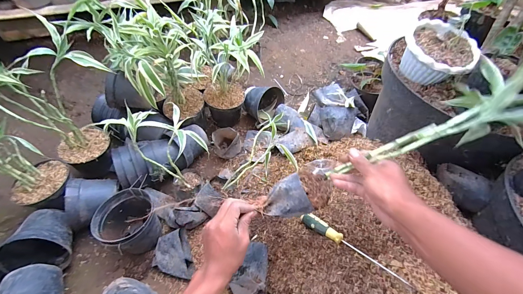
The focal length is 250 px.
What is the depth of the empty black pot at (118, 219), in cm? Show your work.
Edges: (90, 223), (161, 223)
True size across the view ≈ 16.7 cm
Size in pixels = 161 − 90 = 71 px
Depth = focal length × true size / size in pixels = 250 × 16.7 / 71 = 58.8 cm
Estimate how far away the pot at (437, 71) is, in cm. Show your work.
Edges: (402, 55), (480, 55)
True size across the view ≈ 16.4 cm
Size in pixels = 480 − 402 = 78 px
Depth = focal length × true size / size in pixels = 250 × 16.4 / 78 = 52.6 cm
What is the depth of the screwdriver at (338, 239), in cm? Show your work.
Edges: (300, 216), (414, 287)
True size across the view ≈ 26.9 cm
Size in pixels = √((414 − 300)² + (287 − 216)²) = 134 px
Depth = focal length × true size / size in pixels = 250 × 26.9 / 134 = 50.2 cm
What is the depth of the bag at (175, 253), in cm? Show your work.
Edges: (182, 228), (182, 278)
True size across the view ≈ 11.5 cm
Size in pixels = 278 − 228 = 50 px
Depth = focal length × true size / size in pixels = 250 × 11.5 / 50 = 57.5 cm
